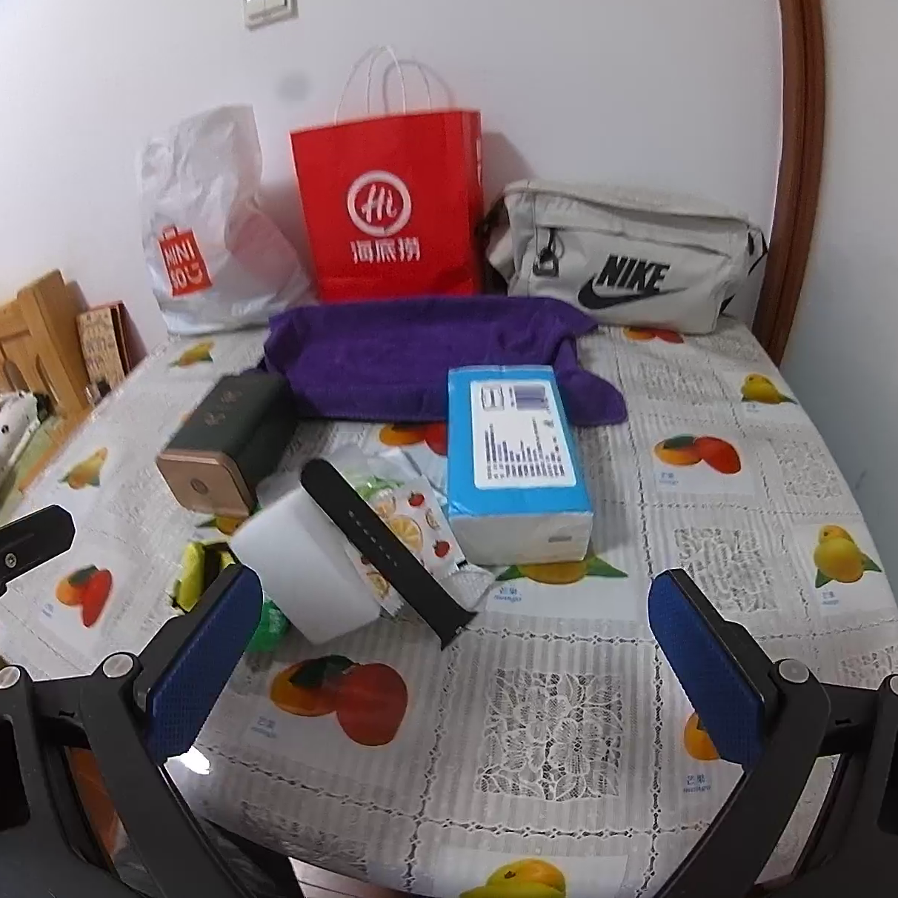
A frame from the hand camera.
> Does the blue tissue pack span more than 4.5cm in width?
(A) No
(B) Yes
B
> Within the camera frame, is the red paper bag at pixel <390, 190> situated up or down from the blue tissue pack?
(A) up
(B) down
A
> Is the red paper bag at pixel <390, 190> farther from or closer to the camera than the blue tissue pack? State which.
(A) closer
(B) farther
B
